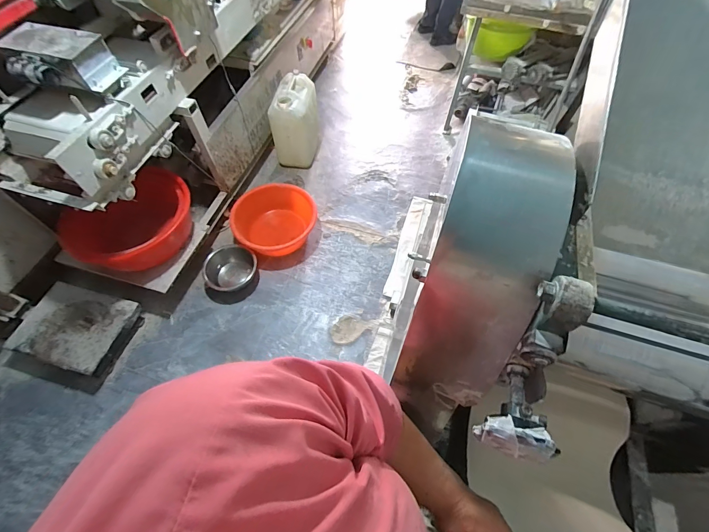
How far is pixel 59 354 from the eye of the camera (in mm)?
1317

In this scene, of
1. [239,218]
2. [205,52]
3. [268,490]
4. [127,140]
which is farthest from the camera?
[239,218]

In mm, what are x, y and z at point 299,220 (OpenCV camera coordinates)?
(-280, -232, 1689)

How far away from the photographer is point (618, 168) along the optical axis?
42.0 centimetres

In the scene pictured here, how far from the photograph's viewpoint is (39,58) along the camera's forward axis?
0.967m

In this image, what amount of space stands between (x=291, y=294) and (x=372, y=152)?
1.031 meters

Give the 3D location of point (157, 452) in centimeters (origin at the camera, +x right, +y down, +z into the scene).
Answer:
(-8.9, 8.4, 15.3)

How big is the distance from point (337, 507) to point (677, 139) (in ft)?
1.870

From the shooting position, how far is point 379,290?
154.7cm

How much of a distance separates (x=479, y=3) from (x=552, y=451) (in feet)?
5.670

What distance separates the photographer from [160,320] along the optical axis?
150.1 cm

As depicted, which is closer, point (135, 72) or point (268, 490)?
point (268, 490)

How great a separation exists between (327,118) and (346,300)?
1.280m

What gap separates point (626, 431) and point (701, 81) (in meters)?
0.548

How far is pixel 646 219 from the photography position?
1.392 ft

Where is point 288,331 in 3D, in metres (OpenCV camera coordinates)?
(-0.283, 0.282, 1.442)

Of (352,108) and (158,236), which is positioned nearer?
(158,236)

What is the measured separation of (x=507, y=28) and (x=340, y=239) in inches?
53.38

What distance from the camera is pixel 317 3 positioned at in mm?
2131

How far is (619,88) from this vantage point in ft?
1.426

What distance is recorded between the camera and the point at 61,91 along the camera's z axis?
1.051 metres

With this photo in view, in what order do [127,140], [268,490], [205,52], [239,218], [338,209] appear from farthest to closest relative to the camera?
[338,209]
[239,218]
[205,52]
[127,140]
[268,490]
